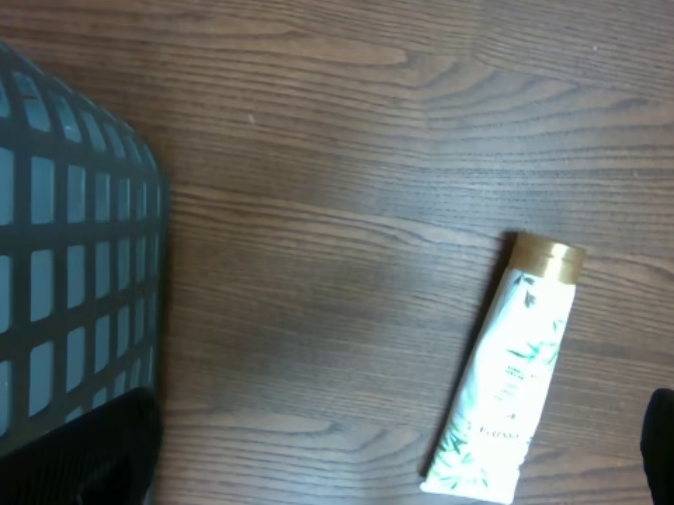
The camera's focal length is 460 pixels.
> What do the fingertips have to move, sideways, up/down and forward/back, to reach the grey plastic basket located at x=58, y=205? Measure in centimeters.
left: 13.4, up: 1.0, forward: 9.9
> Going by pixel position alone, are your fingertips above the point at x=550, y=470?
yes
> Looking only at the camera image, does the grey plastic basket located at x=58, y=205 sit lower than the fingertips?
no
